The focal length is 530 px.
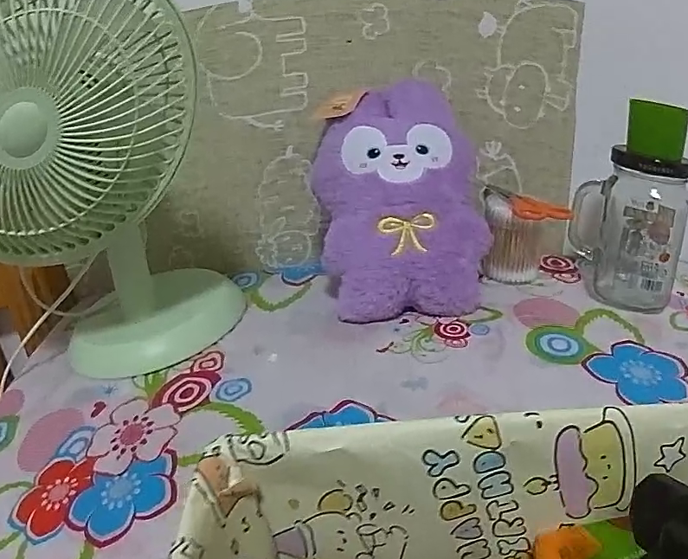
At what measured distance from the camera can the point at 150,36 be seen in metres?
0.293

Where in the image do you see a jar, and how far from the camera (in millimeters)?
(642, 232), 395 millimeters

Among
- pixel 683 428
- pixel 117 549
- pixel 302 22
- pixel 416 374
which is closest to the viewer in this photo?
pixel 683 428

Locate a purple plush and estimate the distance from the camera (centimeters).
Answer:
[399,206], 41.7 centimeters

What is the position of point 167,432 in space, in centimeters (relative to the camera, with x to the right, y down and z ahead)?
(-11.9, 9.3, 32.8)

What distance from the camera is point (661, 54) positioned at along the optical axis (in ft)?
1.511

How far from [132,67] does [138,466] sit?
0.244 metres

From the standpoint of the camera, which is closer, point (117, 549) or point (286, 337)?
point (117, 549)

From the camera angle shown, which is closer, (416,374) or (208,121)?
(416,374)

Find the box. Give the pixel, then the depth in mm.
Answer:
(478, 466), 158 mm

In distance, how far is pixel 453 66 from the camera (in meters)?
0.486

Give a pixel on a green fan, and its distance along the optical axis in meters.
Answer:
(53, 119), 0.283 meters

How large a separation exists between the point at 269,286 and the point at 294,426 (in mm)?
221

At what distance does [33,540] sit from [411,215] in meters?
0.348

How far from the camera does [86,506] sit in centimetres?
27.2

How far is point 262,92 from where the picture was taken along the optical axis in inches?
19.70

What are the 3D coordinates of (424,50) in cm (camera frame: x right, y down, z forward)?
(6.6, -22.7, 48.2)

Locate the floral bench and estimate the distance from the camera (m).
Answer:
(399,388), 0.345 m

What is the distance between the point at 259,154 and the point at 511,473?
43.5cm

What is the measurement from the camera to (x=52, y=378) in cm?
41.7

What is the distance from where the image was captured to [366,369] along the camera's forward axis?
37.0 centimetres

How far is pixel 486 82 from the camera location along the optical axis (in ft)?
1.609
